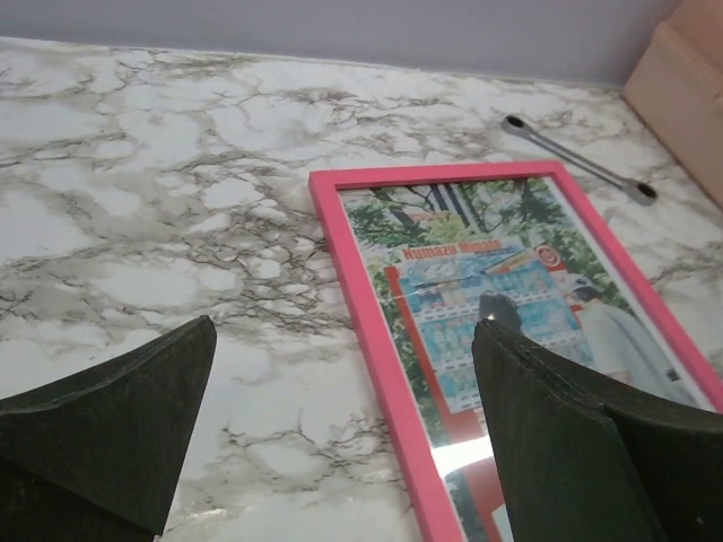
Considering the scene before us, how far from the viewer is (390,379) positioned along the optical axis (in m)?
0.349

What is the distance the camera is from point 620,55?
0.746 metres

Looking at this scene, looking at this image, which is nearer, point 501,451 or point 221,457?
point 501,451

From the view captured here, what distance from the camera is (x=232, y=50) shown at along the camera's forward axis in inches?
23.09

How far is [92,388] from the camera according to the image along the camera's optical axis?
87mm

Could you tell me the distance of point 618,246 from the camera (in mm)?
501

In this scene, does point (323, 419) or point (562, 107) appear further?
point (562, 107)

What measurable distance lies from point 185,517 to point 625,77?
923 mm

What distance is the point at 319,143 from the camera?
0.515 metres

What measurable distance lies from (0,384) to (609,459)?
1.223 feet

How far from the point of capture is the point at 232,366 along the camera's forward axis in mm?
344

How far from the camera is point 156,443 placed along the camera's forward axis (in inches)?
4.18

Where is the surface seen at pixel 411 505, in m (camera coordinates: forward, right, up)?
(0.315, 0.034, -0.164)

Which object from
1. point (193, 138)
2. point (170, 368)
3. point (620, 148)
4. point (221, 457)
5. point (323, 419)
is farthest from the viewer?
point (620, 148)

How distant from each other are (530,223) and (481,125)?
0.185 m

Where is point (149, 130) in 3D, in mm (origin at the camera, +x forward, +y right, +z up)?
(467, -229, 155)

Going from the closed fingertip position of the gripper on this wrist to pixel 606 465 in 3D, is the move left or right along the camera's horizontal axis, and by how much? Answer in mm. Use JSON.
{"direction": "right", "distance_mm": 45}

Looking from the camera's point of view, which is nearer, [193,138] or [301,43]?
[193,138]

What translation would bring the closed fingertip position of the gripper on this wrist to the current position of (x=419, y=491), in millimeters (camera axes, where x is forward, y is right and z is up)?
(157, 45, -131)

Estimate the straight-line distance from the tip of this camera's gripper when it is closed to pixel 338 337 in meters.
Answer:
0.232

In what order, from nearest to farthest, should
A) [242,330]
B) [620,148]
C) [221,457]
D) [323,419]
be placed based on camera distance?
1. [221,457]
2. [323,419]
3. [242,330]
4. [620,148]

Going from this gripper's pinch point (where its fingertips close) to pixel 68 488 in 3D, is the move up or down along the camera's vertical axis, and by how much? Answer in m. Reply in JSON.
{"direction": "down", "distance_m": 0.017}

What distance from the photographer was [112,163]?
1.414ft

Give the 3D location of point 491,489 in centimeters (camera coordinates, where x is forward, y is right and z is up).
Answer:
(32.9, 9.6, -16.0)

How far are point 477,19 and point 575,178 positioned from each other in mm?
272

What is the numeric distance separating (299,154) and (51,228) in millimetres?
251

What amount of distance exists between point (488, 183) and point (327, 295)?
0.259m
